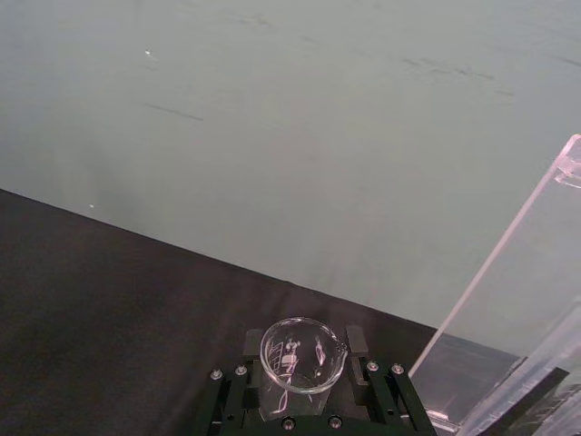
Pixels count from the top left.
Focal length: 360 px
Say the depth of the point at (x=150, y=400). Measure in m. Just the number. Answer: 0.203
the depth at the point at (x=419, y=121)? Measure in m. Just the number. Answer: 0.542
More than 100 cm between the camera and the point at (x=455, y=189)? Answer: No.
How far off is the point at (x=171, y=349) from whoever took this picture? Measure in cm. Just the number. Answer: 23.1
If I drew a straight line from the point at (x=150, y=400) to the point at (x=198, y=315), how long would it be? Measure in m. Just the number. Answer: 0.066
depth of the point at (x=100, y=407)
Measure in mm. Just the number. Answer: 194
